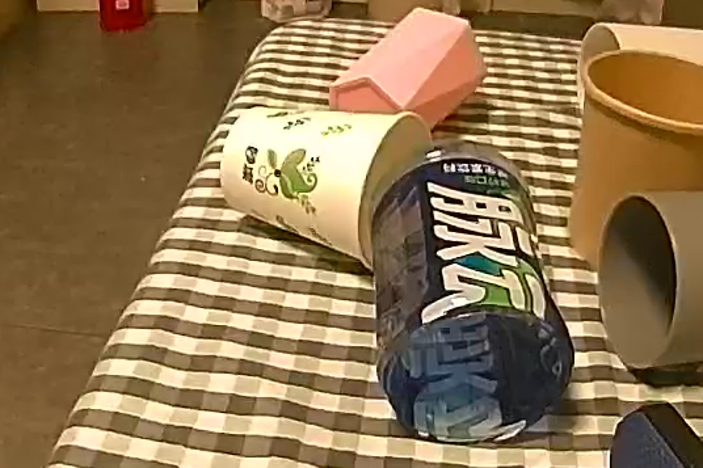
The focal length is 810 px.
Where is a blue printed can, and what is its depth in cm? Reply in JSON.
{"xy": [472, 337], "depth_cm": 24.6}
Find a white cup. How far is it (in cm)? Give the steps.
Location: (311, 172)
Edge pixels: (290, 230), (340, 112)
Apparent size = √((340 - 290)² + (230 - 112)²) = 128 px
True size ≈ 5.6 cm
Depth = focal length × true size / apparent size = 810 × 5.6 / 128 = 35.4 cm
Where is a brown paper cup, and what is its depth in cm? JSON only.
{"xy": [669, 125], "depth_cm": 30.4}
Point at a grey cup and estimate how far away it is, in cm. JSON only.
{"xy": [698, 273], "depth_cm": 26.5}
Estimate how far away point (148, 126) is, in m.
1.563
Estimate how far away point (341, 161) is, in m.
0.333
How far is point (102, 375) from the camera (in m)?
0.301
